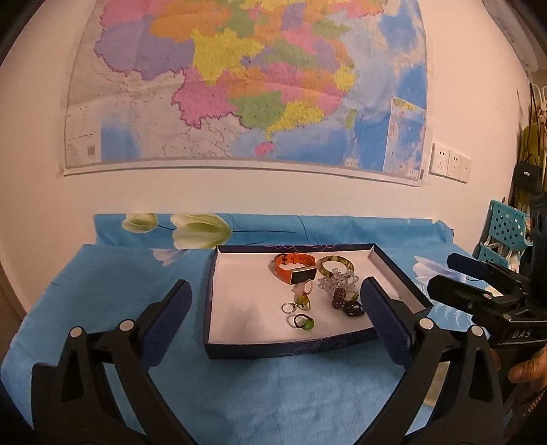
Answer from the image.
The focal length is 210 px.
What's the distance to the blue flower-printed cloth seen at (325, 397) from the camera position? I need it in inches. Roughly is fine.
Maybe 6 in.
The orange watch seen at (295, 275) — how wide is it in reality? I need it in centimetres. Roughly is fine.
I'd say 6 cm.
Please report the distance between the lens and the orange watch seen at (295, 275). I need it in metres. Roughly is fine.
Depth: 0.29 m.
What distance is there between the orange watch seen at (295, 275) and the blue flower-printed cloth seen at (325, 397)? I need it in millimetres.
Around 177 mm, point to point.
